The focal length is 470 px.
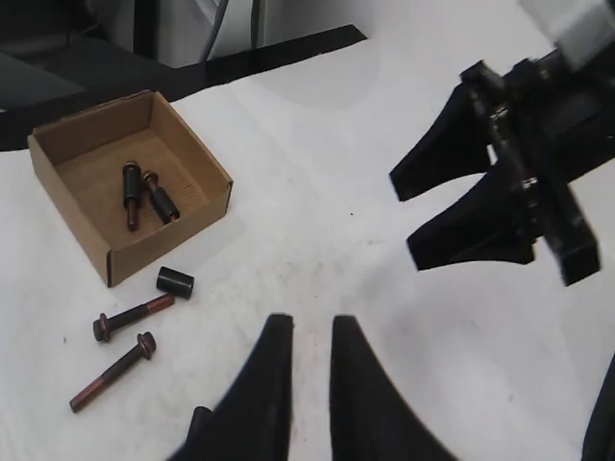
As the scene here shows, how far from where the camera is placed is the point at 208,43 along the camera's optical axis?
2.216 ft

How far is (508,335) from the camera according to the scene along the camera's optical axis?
48.3 centimetres

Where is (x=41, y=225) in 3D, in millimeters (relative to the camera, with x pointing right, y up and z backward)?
(-240, -13, -431)

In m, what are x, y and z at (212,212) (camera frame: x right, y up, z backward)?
(-0.094, -0.002, -0.466)

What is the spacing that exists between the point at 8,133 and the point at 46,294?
0.673 feet

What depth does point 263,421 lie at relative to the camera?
0.078m

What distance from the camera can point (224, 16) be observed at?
64.9 centimetres

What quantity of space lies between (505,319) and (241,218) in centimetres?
29.5

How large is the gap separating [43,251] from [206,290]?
0.468ft

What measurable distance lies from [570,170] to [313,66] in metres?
0.563

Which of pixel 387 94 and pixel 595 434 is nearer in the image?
pixel 595 434

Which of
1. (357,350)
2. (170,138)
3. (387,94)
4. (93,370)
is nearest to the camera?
(357,350)

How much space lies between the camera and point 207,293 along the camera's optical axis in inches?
16.66

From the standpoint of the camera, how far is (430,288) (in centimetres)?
49.8

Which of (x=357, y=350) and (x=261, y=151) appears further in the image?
(x=261, y=151)

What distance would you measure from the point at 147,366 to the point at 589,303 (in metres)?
0.477

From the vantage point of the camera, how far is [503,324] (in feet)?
1.615

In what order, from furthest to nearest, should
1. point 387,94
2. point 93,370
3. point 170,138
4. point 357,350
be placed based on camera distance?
point 387,94
point 170,138
point 93,370
point 357,350

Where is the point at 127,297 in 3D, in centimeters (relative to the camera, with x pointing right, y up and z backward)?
(-15.3, -7.3, -40.3)

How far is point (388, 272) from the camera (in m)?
0.496

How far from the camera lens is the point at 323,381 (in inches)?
15.52

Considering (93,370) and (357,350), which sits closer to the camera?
(357,350)

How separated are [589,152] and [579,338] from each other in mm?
343
